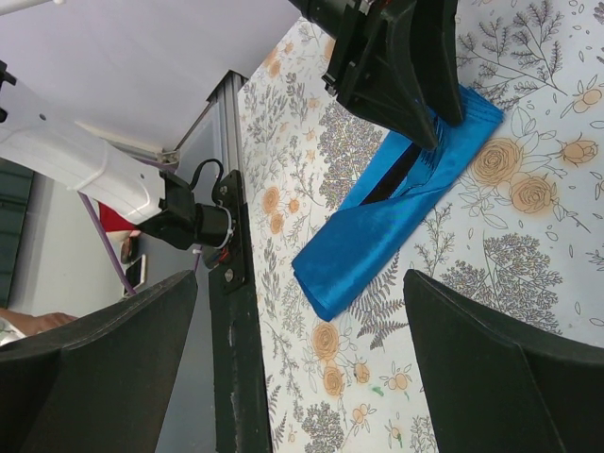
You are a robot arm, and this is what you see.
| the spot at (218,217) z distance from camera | 553 mm |
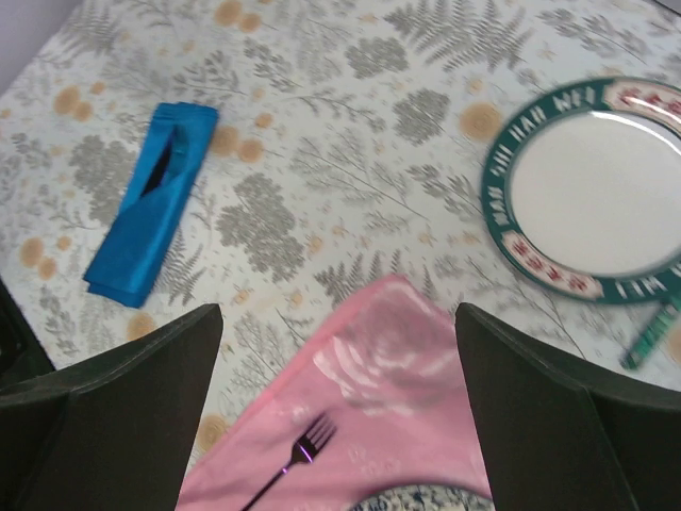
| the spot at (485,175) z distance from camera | 378 mm |
